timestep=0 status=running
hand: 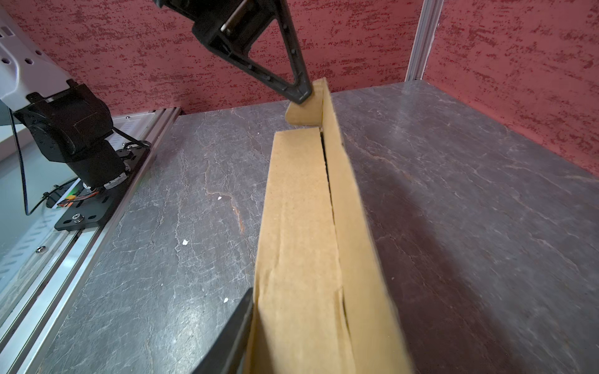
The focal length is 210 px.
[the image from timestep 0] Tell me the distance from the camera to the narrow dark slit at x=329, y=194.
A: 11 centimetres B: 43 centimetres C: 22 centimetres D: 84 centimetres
A
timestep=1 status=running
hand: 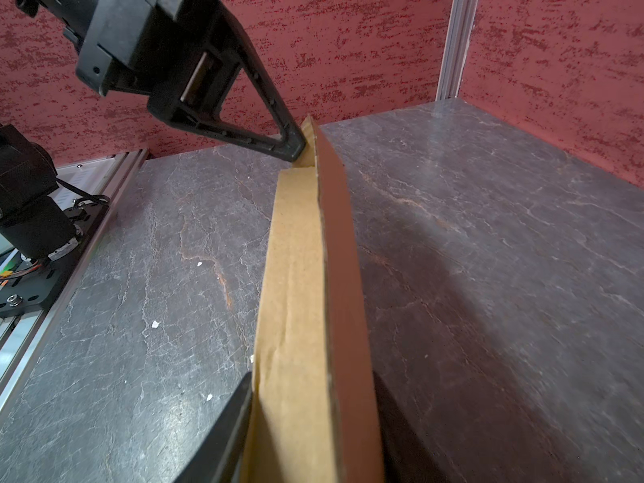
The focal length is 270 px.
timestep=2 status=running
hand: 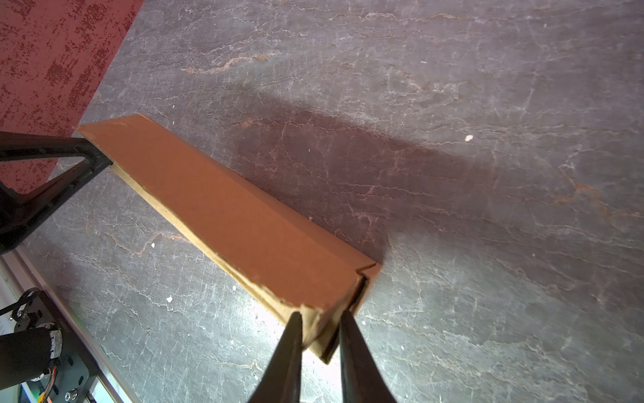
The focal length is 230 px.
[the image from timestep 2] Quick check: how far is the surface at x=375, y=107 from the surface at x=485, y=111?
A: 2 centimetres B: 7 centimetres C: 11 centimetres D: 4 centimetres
C
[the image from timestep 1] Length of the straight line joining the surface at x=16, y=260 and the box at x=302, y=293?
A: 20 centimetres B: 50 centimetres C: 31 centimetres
B
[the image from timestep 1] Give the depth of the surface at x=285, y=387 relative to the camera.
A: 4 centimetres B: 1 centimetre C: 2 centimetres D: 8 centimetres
D
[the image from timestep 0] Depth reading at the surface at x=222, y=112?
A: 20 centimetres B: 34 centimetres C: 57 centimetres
C
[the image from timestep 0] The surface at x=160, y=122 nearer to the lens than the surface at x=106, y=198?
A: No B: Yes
A
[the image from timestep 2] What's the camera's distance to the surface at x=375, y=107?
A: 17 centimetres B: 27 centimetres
B
